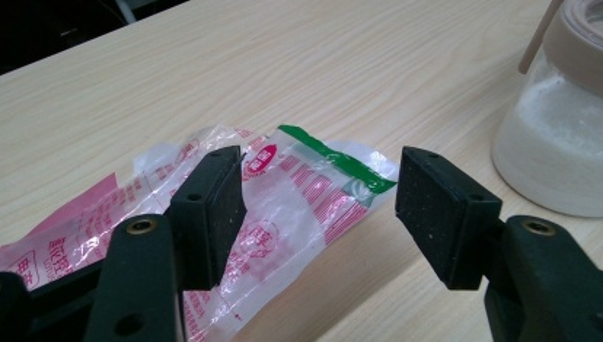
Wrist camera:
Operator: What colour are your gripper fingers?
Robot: My gripper fingers are black.
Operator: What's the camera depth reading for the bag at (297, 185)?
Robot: 166 millimeters
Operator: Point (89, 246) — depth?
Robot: 163 millimeters
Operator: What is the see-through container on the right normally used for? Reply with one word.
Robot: Storage
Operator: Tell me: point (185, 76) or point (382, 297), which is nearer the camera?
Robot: point (382, 297)
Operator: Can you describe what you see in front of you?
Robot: My two black gripper fingers are open above a light wooden surface. Between and behind them lies a crumpled, clear plastic wrapper with pink print and a green strip. A see-through container with something white inside stands on the right.
